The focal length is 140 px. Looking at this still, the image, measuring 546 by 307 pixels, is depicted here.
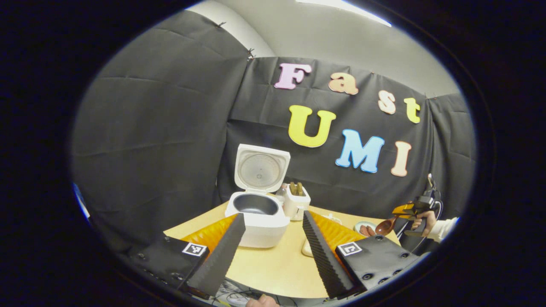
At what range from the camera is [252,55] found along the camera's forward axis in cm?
108.0

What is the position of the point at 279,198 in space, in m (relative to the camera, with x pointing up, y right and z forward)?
(-0.291, 0.028, 0.779)

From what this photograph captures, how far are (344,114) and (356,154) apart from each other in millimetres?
357

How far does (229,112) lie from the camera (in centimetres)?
112.6

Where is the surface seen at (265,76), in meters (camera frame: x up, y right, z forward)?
(0.829, -0.078, 1.061)

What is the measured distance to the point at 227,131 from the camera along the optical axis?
1.176 meters

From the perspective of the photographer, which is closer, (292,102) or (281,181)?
(281,181)

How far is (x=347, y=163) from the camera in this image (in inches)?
36.65

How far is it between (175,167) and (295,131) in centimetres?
93.8

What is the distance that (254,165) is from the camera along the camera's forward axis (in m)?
0.661

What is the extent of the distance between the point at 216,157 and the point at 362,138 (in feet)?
3.967

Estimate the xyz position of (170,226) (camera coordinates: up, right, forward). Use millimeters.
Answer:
(-649, -836, 707)

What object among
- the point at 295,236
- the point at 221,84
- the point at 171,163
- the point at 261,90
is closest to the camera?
the point at 295,236

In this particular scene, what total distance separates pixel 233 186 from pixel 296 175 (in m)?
0.619

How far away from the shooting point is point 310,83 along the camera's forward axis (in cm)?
94.9

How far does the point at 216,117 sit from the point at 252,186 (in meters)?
0.720

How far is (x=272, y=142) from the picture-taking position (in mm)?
1078

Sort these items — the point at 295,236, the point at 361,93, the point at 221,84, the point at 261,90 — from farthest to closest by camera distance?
the point at 261,90, the point at 221,84, the point at 361,93, the point at 295,236

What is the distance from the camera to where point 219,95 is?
3.130ft

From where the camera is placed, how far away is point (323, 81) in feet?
3.001

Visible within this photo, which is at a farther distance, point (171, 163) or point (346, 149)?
point (346, 149)

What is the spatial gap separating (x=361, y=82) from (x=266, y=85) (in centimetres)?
83.7

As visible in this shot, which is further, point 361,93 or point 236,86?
point 236,86
